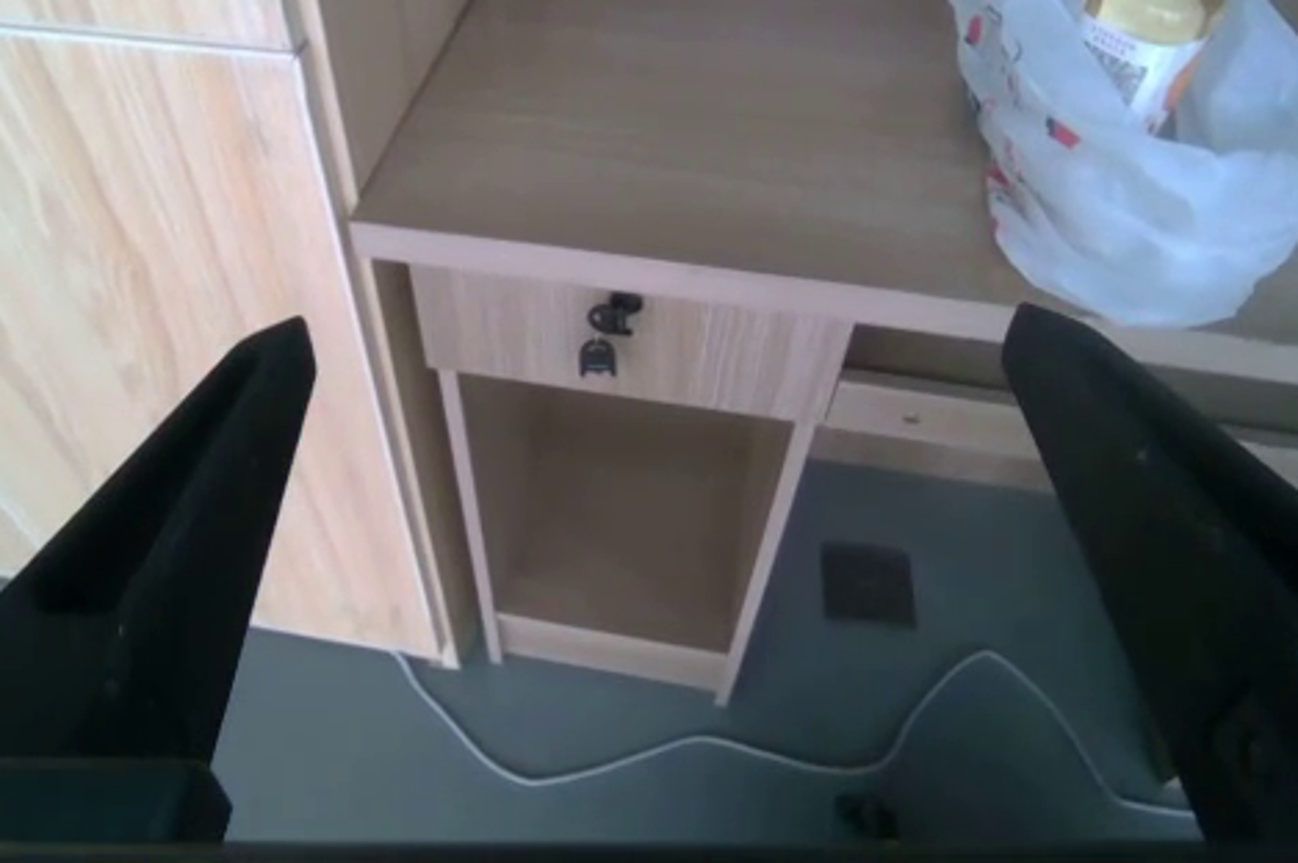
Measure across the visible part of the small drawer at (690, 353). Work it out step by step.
Actual size: about 28.5 cm
Edge pixels: (418, 317), (838, 373)
Apparent size = sqrt((838 - 418)^2 + (373 - 317)^2) = 424 px
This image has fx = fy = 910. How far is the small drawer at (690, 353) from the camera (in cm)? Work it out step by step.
Distance = focal length * actual size / apparent size = 910 * 28.5 / 424 = 61.2 cm
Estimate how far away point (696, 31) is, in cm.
70.3
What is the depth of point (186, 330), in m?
0.657
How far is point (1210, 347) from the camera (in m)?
0.511
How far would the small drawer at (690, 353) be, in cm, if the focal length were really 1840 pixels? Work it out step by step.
Distance = focal length * actual size / apparent size = 1840 * 28.5 / 424 = 123.7 cm
